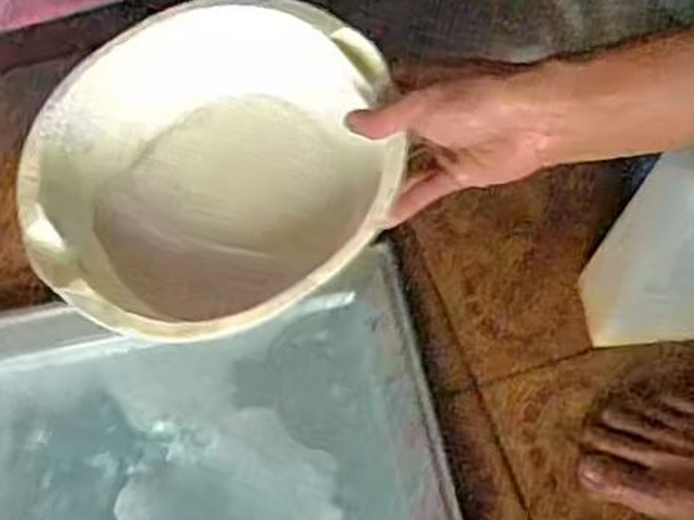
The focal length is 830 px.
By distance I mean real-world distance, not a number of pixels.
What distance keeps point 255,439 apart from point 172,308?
0.367ft

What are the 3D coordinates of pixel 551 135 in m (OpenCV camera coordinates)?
(0.111, -0.068, 0.451)

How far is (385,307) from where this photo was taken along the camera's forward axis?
61.0 centimetres

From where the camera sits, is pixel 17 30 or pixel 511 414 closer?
pixel 511 414

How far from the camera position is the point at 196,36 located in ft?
1.896

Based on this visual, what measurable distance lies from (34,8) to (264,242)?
339 millimetres

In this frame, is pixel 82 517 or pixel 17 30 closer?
pixel 82 517

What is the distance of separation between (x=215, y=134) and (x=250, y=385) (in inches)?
7.36

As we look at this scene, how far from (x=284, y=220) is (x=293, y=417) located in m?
0.140

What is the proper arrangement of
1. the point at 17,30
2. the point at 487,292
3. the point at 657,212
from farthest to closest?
the point at 17,30
the point at 487,292
the point at 657,212

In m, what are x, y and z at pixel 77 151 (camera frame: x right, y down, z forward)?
(-0.186, -0.075, 0.576)

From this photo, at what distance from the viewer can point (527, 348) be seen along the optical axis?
24.37 inches

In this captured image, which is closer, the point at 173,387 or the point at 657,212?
the point at 657,212

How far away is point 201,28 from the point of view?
57.5cm

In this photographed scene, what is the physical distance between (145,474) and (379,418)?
16.6cm

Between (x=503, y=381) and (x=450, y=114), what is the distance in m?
0.230

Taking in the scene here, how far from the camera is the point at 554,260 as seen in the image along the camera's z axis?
0.638 meters

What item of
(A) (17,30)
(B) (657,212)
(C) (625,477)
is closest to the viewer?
(B) (657,212)

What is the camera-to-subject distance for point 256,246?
0.578 m

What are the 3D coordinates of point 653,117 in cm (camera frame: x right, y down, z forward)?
(16.0, -7.4, 43.3)

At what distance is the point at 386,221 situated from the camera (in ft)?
1.650

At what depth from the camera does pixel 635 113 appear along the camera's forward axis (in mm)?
434

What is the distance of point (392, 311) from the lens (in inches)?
24.00
